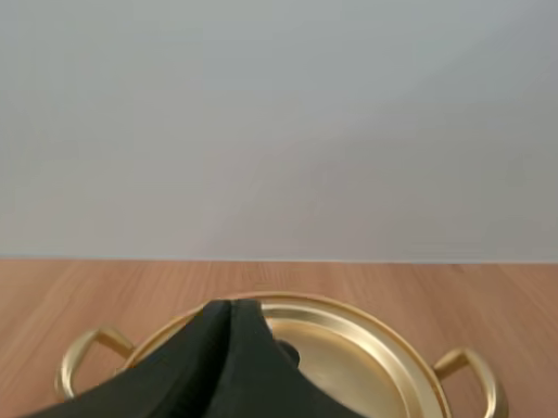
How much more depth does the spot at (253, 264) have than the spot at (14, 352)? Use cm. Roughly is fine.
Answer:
11
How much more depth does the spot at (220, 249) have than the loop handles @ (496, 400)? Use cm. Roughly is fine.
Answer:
26
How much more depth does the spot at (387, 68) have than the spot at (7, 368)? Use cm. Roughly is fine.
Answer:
5
